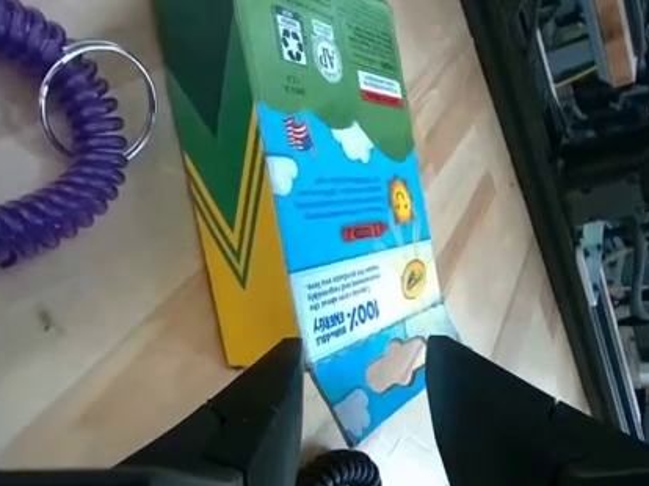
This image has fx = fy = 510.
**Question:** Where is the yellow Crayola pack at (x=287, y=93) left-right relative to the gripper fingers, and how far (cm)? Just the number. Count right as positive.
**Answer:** -1.8

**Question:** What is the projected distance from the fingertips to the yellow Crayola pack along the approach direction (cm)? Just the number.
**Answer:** 1.0

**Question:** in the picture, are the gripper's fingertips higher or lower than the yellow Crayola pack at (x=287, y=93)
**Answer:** lower

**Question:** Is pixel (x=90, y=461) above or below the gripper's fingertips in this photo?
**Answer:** below

